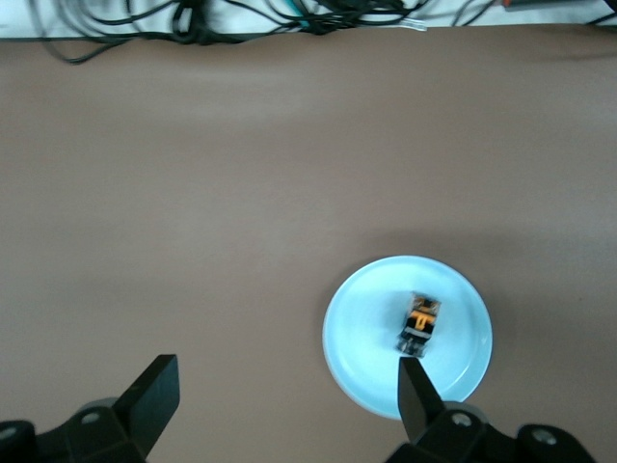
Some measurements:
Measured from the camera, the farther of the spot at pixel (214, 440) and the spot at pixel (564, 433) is the spot at pixel (214, 440).
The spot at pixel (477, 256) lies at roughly 42.6 centimeters from the camera.
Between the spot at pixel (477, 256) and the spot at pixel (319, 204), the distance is 19.2 centimeters.
